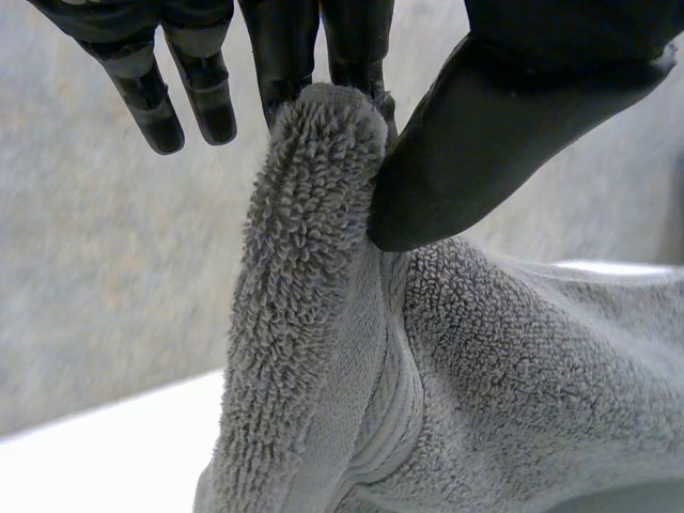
### What's the camera depth reading for the spot at pixel x=408, y=41? Give it in cm. A rough figure will do. Leave out the unit.
79

### What's the camera depth reading for the spot at pixel x=654, y=230? Give it in cm. A rough figure will do. Leave out the unit.
120

### What's the camera depth reading for the spot at pixel x=122, y=145? Give it in cm. A rough figure will do. Leave out the unit.
59

